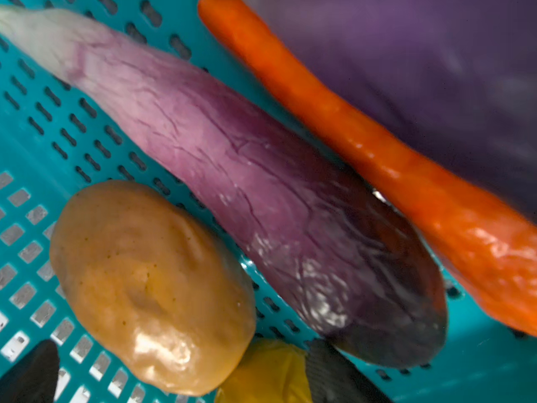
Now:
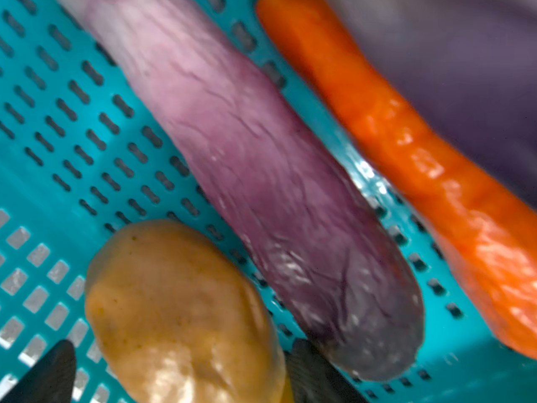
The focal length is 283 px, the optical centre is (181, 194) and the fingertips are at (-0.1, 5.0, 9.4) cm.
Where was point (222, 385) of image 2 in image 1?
[166, 319]
